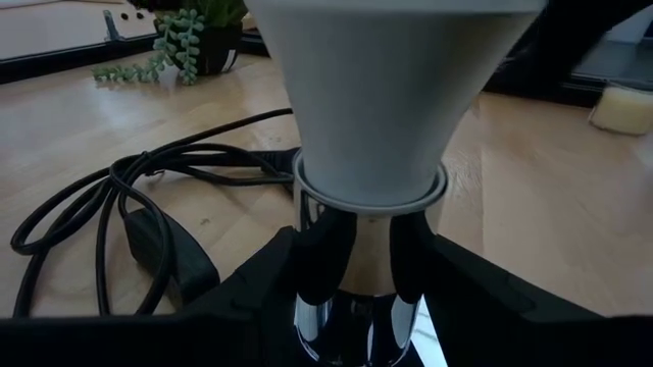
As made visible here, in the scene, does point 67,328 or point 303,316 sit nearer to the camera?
point 67,328

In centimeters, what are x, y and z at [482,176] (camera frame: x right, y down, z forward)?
(11.2, -0.7, 24.1)

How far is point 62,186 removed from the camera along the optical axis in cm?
20.3

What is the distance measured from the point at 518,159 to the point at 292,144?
7.23 inches

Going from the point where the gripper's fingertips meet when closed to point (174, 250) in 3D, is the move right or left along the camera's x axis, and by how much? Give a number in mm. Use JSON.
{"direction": "left", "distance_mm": 71}

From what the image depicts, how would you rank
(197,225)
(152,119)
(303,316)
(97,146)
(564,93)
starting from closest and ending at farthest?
(303,316) → (197,225) → (97,146) → (152,119) → (564,93)

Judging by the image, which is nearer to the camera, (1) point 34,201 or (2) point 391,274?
(2) point 391,274

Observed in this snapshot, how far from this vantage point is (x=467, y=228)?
7.52 inches

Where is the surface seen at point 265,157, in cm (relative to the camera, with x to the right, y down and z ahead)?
(-4.3, -2.0, 22.4)

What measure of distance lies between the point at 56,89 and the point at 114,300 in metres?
0.32

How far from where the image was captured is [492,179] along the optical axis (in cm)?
23.7

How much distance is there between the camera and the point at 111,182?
17.7 centimetres

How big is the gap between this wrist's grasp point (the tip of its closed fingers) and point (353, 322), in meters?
0.03

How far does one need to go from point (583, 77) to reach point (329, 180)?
45.8 cm

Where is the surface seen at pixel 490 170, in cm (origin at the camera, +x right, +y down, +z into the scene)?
(12.2, -1.2, 24.9)

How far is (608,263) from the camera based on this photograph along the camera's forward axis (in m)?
0.17

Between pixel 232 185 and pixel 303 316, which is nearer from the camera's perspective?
pixel 303 316

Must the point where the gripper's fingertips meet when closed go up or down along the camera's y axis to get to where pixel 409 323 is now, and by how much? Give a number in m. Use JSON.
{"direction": "down", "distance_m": 0.023}

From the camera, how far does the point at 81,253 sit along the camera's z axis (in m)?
0.16

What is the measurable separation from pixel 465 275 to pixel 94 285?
155mm

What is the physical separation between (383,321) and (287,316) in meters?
0.03

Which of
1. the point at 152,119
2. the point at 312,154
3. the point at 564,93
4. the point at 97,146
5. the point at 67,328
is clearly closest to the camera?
the point at 67,328

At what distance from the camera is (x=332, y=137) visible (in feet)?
0.20

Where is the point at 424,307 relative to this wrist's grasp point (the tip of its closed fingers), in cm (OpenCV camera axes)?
(3.2, 3.4, 3.4)

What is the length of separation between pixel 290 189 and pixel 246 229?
42 millimetres

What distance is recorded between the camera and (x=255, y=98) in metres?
0.35

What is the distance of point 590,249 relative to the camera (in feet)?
0.59
